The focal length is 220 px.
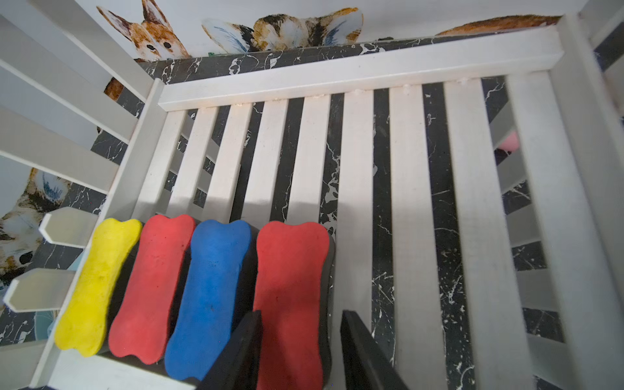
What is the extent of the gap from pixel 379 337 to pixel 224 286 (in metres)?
0.178

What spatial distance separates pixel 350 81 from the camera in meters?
0.148

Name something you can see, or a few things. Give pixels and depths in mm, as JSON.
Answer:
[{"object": "end red eraser", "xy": [290, 270], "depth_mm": 101}]

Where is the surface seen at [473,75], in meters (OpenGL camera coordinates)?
(0.103, 0.069, -0.132)

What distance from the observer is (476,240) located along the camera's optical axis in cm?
10.5

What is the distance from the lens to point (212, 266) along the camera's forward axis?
0.113 meters

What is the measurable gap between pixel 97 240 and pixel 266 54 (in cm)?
37.9

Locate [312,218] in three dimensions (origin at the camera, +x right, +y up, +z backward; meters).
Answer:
(0.006, -0.012, -0.131)

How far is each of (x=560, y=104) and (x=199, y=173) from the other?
0.223 m

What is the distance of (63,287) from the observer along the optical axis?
0.137 meters

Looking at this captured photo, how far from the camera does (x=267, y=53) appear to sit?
399 millimetres

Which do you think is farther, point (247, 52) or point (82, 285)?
point (247, 52)

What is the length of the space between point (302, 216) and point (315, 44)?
380mm

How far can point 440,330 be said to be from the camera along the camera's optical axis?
0.098m

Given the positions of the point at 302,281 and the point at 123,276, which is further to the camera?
the point at 123,276

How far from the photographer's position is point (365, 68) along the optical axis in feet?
0.481

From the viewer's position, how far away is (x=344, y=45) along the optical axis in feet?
1.158

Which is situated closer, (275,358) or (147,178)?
(275,358)
